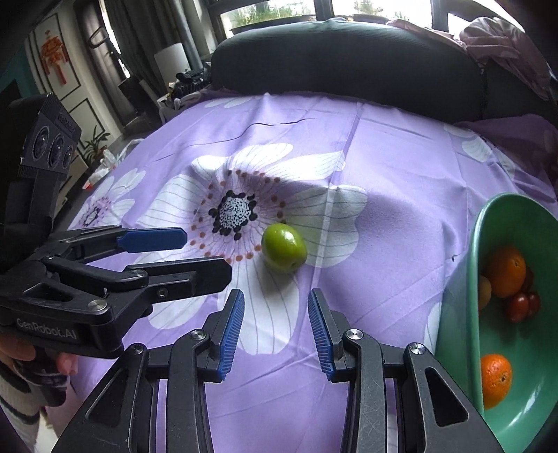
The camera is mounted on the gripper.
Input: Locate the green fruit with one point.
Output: 283,247
